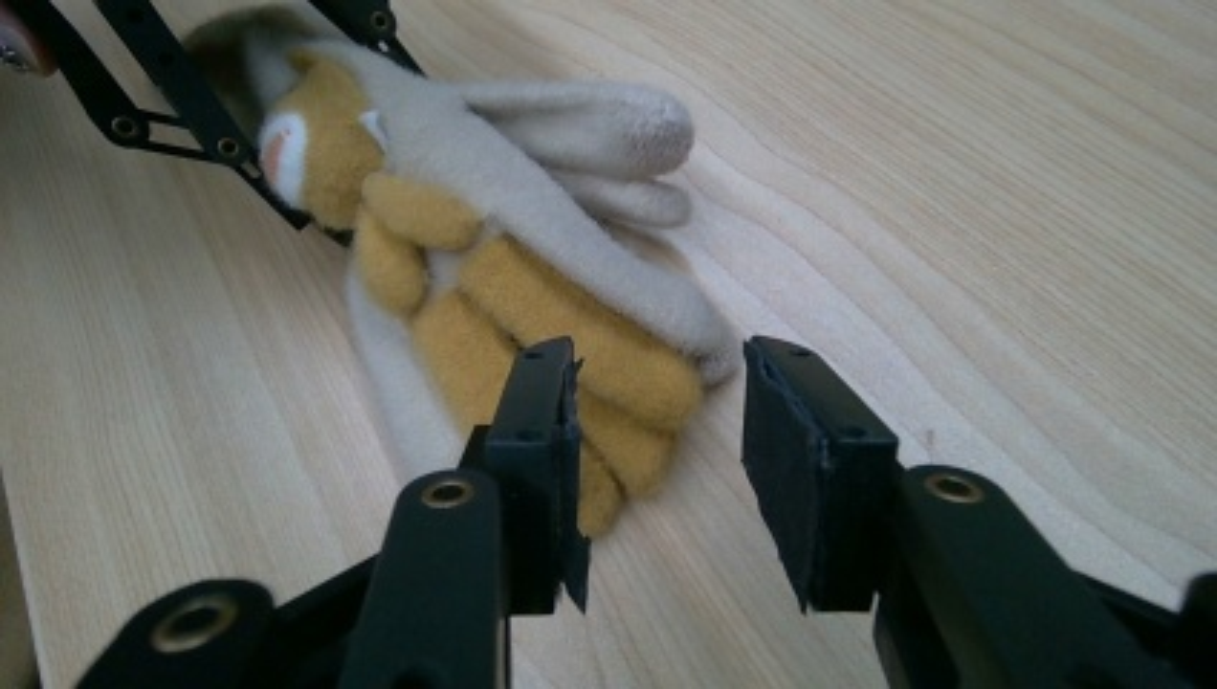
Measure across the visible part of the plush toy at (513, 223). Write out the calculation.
Physical span ~ 11.0 cm
Edges: (350, 308), (689, 132)
Span in the image = sqrt((689 - 350)**2 + (308 - 132)**2) = 382 px
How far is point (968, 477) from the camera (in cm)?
6.9
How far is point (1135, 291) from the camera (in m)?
0.167
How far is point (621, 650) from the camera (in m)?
0.145
